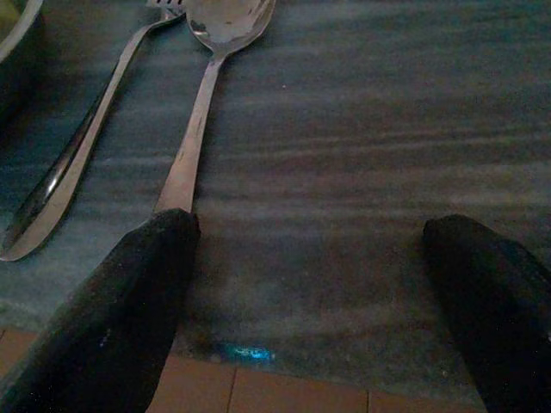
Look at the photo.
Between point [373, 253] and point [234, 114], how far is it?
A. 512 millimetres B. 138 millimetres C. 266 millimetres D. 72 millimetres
D
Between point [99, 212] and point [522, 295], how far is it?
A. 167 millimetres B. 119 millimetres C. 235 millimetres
B
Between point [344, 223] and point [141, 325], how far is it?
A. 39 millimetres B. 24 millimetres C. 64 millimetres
C
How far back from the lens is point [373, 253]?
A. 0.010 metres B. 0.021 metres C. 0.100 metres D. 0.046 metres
C
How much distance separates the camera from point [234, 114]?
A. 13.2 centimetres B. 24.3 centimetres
A
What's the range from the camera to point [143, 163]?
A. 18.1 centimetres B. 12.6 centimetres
B
